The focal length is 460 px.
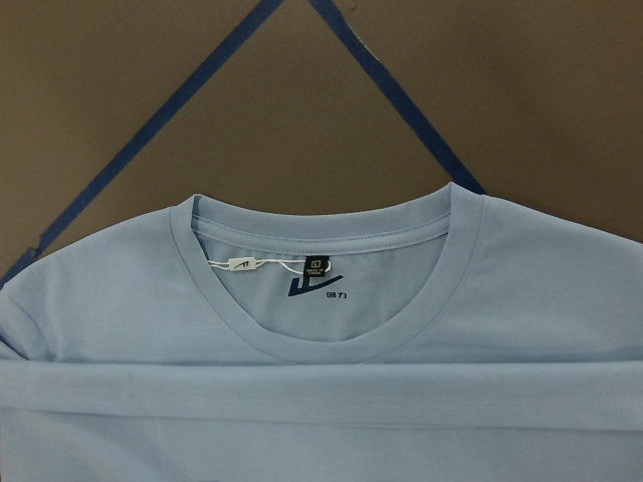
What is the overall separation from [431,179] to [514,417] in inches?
5.94

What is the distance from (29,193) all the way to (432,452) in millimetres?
329

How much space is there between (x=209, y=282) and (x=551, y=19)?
0.253m

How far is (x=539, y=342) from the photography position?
0.880 feet

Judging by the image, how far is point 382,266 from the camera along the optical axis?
283 mm

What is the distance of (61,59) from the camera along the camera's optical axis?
1.032 feet

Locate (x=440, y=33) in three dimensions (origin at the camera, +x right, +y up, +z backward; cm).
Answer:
(6.5, 11.4, -25.7)

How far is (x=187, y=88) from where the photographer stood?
0.974 feet

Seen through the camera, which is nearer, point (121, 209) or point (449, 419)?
point (449, 419)

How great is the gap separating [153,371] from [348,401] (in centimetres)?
14.1

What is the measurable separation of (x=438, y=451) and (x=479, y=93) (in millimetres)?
217

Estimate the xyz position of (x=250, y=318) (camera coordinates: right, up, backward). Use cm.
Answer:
(-4.8, -5.3, -30.9)

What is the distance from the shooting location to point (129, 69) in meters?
0.304

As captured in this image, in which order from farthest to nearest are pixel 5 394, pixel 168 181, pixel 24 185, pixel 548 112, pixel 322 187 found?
pixel 5 394 → pixel 24 185 → pixel 168 181 → pixel 322 187 → pixel 548 112

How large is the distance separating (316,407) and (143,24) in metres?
0.273

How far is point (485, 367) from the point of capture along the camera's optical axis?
27.7 centimetres

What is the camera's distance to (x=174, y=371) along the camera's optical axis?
12.88 inches

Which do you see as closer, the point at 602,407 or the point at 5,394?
the point at 602,407

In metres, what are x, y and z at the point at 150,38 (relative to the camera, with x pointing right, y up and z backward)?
(-0.111, 0.129, -0.298)

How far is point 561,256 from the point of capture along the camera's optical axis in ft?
0.843

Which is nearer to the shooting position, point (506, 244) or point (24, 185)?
point (506, 244)

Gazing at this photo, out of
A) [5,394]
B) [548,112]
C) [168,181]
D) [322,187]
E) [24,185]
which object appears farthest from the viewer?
[5,394]

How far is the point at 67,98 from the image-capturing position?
31.7cm
